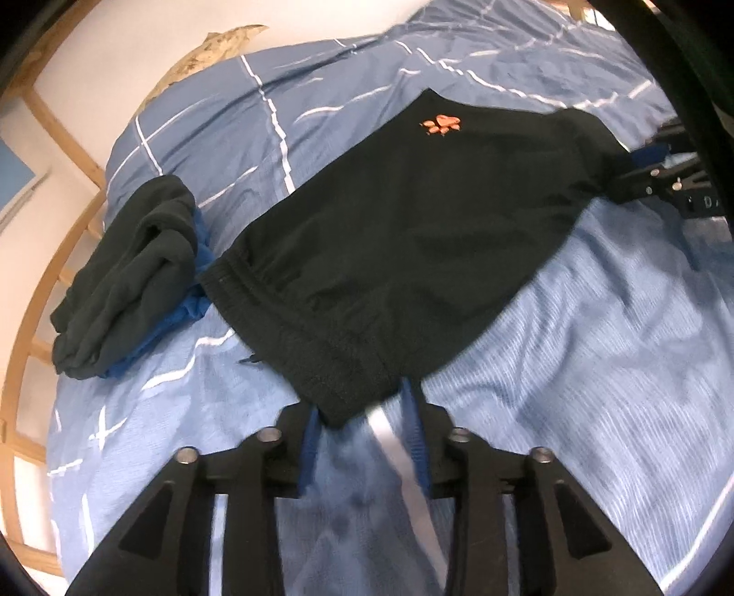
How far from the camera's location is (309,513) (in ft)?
0.375

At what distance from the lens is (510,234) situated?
145 mm

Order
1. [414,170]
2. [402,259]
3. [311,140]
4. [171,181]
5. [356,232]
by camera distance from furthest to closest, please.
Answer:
[311,140] > [171,181] > [414,170] > [356,232] > [402,259]

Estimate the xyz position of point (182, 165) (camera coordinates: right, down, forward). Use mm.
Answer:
(-448, -362, 523)

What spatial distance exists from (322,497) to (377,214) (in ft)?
0.556

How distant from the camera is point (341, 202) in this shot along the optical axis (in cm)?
18.8

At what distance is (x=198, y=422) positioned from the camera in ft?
0.534

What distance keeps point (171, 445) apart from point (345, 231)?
206 mm

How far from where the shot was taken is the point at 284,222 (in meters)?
0.181

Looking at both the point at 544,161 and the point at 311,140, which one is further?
the point at 311,140

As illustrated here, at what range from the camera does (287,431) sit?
0.274ft

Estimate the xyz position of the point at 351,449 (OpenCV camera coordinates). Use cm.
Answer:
(-0.6, 6.8, 12.6)

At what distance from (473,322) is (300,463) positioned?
0.101 m

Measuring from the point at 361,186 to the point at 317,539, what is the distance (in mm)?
223

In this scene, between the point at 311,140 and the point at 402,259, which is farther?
the point at 311,140

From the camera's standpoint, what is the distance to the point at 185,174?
0.466 m

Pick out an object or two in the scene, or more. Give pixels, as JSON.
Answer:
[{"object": "wooden bed rail", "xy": [58, 262]}]

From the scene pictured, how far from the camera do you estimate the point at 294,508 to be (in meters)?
0.118
